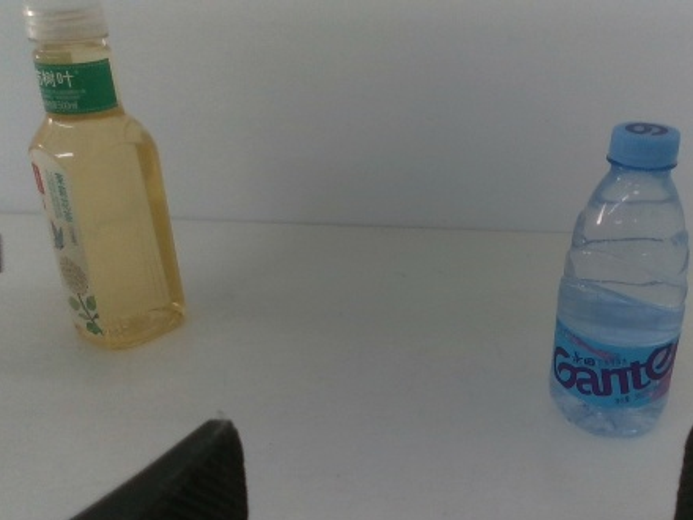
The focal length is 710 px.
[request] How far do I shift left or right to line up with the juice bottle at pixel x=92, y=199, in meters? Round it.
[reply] left by 0.20 meters
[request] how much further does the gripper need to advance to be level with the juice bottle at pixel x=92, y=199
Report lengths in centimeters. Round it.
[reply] 29 centimeters
